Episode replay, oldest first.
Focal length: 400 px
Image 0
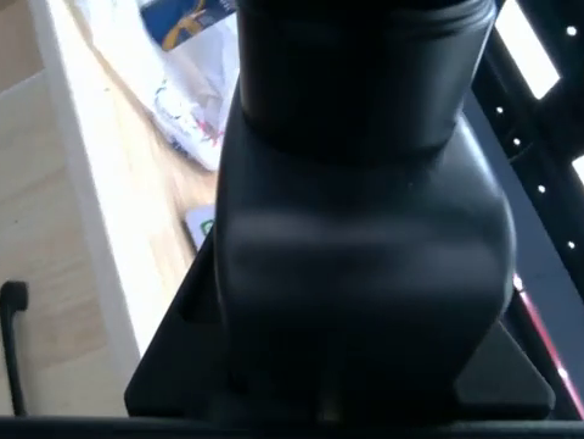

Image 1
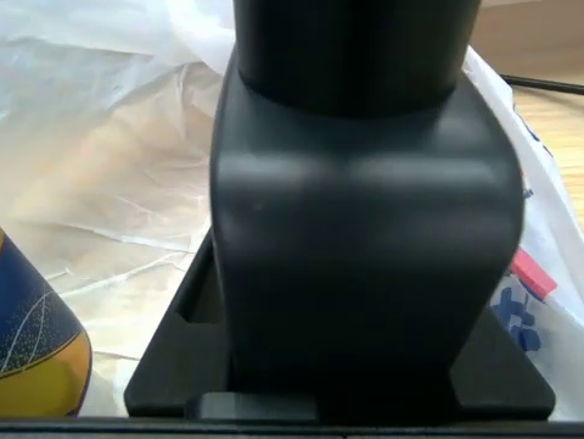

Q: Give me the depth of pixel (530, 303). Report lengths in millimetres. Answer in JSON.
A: {"value_mm": 99}
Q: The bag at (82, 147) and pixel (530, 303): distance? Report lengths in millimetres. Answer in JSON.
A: {"value_mm": 200}
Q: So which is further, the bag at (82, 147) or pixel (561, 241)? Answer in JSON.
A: {"value": "bag at (82, 147)"}
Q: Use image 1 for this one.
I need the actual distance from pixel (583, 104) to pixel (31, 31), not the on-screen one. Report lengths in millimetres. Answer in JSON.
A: {"value_mm": 249}
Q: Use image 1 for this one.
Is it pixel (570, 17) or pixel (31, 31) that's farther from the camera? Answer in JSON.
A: {"value": "pixel (570, 17)"}
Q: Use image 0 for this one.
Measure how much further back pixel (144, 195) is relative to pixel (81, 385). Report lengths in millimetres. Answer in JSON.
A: {"value_mm": 86}
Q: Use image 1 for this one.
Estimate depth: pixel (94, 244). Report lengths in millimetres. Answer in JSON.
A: {"value_mm": 168}
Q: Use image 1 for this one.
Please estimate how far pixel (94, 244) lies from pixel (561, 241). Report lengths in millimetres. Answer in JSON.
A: {"value_mm": 167}
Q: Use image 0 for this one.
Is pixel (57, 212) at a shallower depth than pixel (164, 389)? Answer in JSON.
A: {"value": false}
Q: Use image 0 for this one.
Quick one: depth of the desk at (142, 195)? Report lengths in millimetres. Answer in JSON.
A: {"value_mm": 347}
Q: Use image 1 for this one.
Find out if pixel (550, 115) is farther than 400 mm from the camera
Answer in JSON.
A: {"value": false}
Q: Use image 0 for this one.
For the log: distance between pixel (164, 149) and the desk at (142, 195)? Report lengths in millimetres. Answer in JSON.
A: {"value_mm": 100}
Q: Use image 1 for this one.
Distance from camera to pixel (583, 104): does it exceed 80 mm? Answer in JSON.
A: {"value": true}
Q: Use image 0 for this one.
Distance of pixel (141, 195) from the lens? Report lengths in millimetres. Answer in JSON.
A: {"value_mm": 345}
